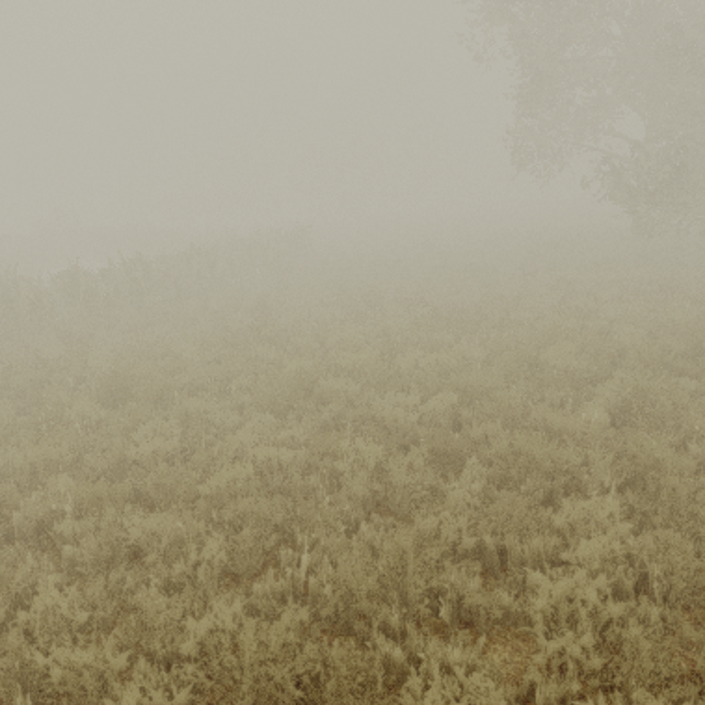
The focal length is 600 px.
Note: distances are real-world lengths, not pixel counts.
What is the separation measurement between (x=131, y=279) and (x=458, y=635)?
632 inches

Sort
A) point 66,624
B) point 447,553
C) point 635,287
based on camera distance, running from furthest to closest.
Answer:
1. point 635,287
2. point 447,553
3. point 66,624

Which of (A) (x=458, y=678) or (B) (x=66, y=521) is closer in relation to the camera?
(A) (x=458, y=678)

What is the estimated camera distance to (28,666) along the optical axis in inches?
161

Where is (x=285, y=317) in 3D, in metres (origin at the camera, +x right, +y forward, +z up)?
(-1.64, 14.31, 0.86)

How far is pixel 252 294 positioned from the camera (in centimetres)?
1866

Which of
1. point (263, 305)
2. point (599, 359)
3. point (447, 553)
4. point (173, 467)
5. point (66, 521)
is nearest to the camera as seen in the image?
point (447, 553)

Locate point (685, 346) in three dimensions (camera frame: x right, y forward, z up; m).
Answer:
(5.87, 10.72, 0.11)

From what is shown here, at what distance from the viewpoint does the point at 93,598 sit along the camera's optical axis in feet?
15.6

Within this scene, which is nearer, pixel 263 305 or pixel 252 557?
pixel 252 557

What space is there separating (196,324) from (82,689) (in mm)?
11062

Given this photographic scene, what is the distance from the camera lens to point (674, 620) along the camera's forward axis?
449 centimetres

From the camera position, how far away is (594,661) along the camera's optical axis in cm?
391

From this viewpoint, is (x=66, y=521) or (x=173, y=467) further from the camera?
(x=173, y=467)

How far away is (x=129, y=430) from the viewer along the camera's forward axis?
827cm

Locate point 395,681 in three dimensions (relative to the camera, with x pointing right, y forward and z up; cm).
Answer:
(29, 423, -232)

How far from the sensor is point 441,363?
397 inches

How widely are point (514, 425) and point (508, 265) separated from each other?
14.3 metres

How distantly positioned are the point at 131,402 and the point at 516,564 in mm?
6477

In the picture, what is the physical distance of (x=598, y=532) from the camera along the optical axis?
482 centimetres

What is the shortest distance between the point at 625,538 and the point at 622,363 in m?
5.06
